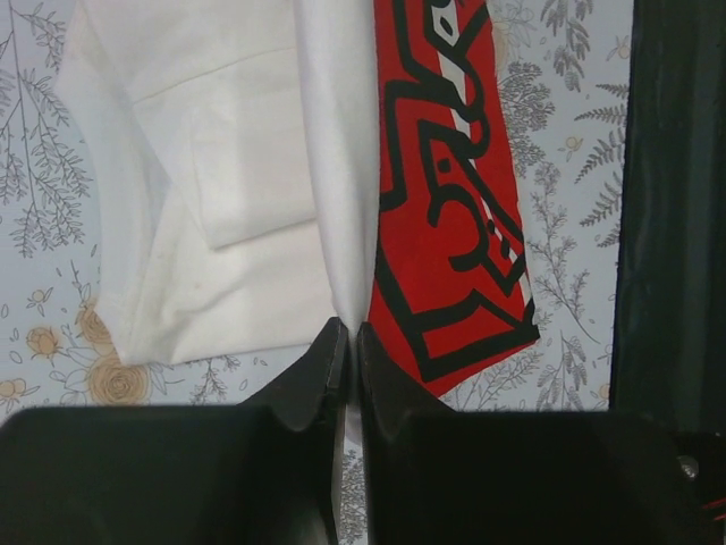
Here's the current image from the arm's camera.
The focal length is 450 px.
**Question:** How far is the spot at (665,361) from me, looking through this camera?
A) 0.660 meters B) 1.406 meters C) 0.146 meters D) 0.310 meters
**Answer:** D)

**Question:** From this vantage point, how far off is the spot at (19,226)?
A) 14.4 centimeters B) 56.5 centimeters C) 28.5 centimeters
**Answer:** C)

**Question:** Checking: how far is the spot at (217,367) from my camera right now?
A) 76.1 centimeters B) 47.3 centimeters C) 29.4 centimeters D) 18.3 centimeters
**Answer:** C)

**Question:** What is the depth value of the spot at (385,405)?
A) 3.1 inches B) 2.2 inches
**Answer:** A)

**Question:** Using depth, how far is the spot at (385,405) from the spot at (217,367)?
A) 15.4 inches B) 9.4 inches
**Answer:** B)

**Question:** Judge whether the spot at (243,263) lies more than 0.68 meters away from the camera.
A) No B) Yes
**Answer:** A)

